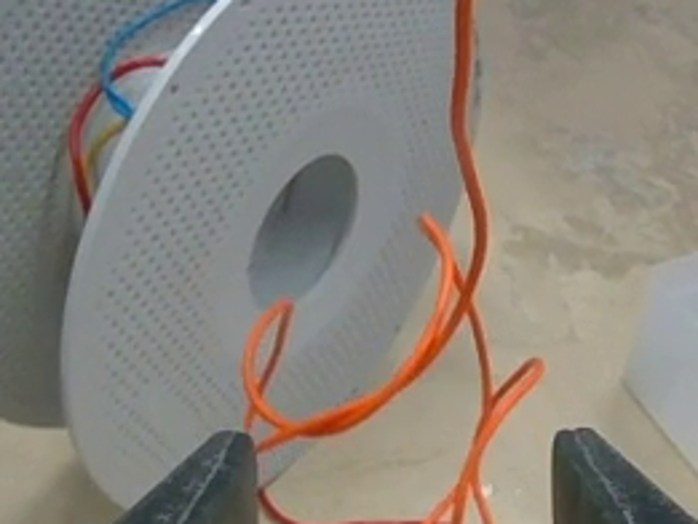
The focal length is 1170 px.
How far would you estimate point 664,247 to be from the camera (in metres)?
0.536

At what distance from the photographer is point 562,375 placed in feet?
1.532

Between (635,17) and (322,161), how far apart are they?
39.9cm

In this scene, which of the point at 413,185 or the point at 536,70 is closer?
the point at 413,185

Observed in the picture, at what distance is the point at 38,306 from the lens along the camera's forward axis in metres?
0.370

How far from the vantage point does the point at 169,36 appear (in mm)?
370

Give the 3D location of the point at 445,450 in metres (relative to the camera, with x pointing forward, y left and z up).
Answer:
(0.434, -0.037, -0.071)

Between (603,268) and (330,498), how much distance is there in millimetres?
182

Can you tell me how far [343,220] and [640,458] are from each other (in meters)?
0.149

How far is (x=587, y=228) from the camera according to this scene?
544 millimetres

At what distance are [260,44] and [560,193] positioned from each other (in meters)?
0.292

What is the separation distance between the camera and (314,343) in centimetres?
39.7

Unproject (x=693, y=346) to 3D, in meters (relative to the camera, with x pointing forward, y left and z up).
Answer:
(0.412, -0.125, -0.031)

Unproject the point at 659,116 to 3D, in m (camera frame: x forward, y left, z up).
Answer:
(0.625, -0.168, 0.078)

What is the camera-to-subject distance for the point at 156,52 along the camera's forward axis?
365 millimetres

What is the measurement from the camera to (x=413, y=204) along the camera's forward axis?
0.412 meters

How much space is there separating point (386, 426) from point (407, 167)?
10.5cm

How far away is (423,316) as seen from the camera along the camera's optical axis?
0.489 m

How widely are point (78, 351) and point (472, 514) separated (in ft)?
0.575
